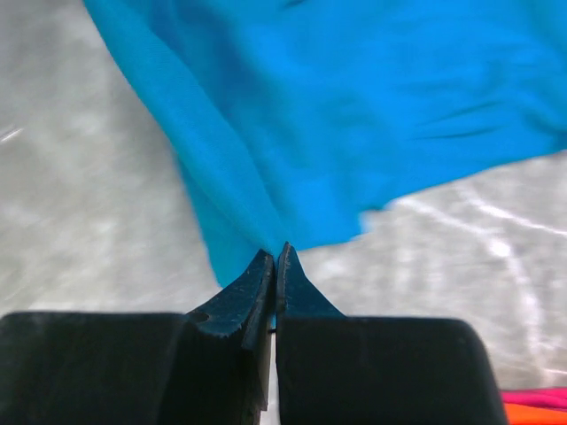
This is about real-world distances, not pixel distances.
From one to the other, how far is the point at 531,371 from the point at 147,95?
0.380 metres

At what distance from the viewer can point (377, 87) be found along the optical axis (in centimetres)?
24.1

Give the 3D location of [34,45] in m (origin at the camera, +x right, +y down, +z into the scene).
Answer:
(-0.155, -0.100, 0.209)

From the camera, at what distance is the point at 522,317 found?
0.297m

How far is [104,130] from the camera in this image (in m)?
0.224

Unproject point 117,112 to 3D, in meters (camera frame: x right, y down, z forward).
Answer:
(-0.111, -0.063, 0.223)

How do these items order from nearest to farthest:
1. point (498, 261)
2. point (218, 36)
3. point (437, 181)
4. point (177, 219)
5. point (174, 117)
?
point (174, 117), point (218, 36), point (177, 219), point (437, 181), point (498, 261)

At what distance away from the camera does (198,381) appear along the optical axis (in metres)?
0.039

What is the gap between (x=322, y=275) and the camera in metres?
0.264

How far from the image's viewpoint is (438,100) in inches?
9.79

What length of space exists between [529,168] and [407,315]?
15.1cm

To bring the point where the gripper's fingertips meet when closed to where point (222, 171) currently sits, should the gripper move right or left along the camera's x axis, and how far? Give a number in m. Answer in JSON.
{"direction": "left", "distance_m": 0.033}

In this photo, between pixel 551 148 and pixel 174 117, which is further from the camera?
pixel 551 148

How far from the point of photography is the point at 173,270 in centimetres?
24.7

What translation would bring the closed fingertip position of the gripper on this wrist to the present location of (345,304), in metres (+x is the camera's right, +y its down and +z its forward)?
(0.048, 0.054, 0.121)

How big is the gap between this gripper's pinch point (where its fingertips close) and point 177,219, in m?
0.117

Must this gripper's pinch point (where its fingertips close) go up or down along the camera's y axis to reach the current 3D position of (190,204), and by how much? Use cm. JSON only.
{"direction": "up", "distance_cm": 2.2}

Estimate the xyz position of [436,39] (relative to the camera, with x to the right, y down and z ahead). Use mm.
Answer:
(101, -119, 240)

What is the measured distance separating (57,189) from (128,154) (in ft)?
0.171

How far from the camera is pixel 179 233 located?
0.796 ft

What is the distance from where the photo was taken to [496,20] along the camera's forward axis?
24.3 cm

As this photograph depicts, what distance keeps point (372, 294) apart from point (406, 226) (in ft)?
0.194

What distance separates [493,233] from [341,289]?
132 mm

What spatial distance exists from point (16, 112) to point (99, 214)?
0.079 m

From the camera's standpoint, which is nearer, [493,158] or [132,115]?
[132,115]

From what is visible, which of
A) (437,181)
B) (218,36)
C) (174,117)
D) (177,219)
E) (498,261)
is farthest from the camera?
(498,261)

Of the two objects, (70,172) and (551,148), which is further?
(551,148)
